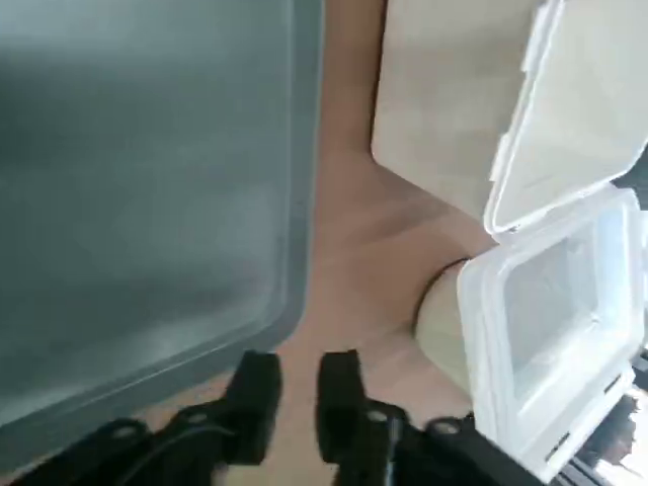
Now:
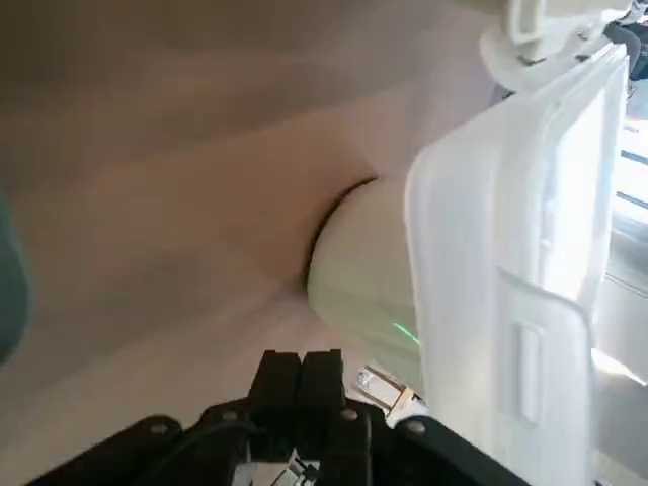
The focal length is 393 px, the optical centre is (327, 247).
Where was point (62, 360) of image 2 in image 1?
[291, 348]
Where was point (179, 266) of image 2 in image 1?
[346, 307]
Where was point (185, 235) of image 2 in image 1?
[352, 290]
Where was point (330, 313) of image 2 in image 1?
[431, 349]
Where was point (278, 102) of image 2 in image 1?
[406, 222]
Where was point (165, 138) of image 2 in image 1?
[352, 244]
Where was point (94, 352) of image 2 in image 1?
[303, 347]
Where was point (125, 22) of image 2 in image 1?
[347, 203]
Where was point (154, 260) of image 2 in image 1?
[336, 302]
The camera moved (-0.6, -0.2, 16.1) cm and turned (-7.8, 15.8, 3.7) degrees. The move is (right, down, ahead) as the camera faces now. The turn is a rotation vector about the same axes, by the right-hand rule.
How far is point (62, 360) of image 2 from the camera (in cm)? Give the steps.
Match in image 1: (291, 348)
Lens distortion: small
Without the rotation = (291, 348) rotated by (7.8, -15.8, -3.7) degrees = (184, 303)
Shift in x = 184 − 62 = 122 px
Pixels from centre = 184 − 327 = -143 px
Depth = (focal length × move right − pixels from centre × move ahead) / shift = (393 × (-0.6) − (-143) × 16.1) / 122 = (-235.8 − (-2302.3)) / 122 = 2066.5 / 122 = 16.9 cm
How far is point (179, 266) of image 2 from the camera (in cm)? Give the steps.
Match in image 1: (346, 307)
Lens distortion: small
Without the rotation = (346, 307) rotated by (7.8, -15.8, -3.7) degrees = (239, 256)
Shift in x = 239 − 179 = 60 px
Pixels from centre = 239 − 327 = -88 px
Depth = (focal length × move right − pixels from centre × move ahead) / shift = (393 × (-0.6) − (-88) × 16.1) / 60 = (-235.8 − (-1416.8)) / 60 = 1181 / 60 = 19.7 cm
